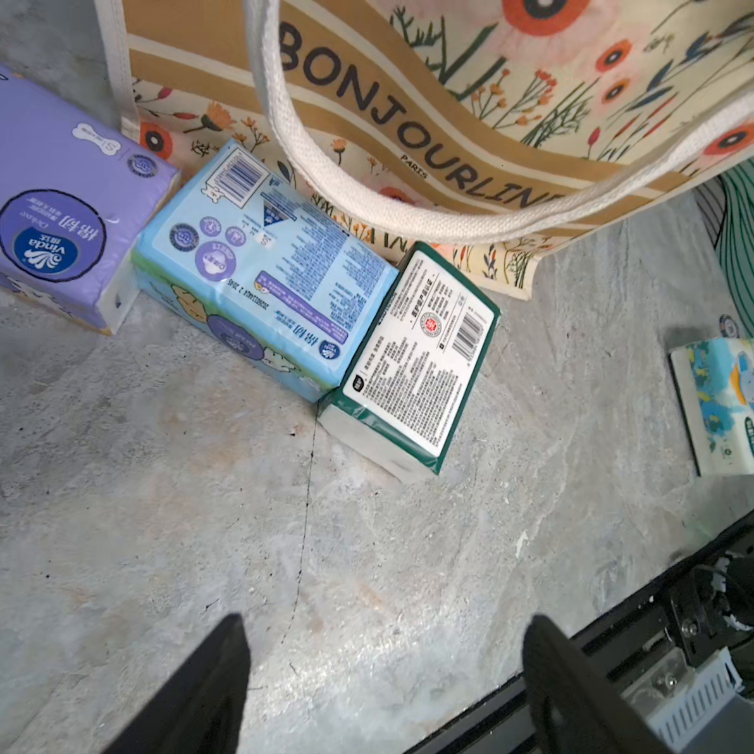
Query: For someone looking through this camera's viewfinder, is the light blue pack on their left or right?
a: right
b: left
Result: b
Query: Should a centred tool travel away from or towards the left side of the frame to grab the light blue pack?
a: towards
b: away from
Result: a
